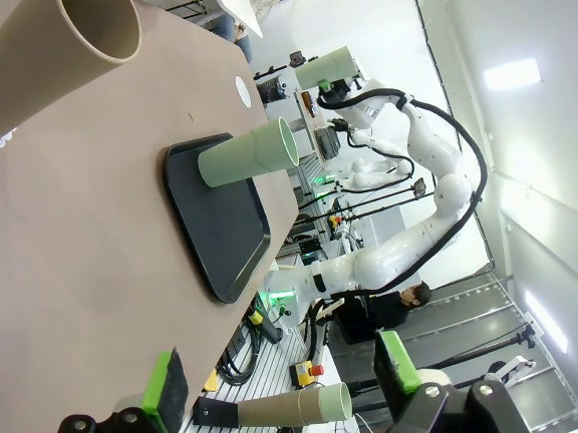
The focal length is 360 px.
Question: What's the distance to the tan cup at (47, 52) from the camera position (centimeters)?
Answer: Around 15.7cm

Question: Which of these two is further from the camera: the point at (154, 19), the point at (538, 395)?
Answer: The point at (538, 395)

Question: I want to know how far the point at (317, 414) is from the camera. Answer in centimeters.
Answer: Around 65.9cm

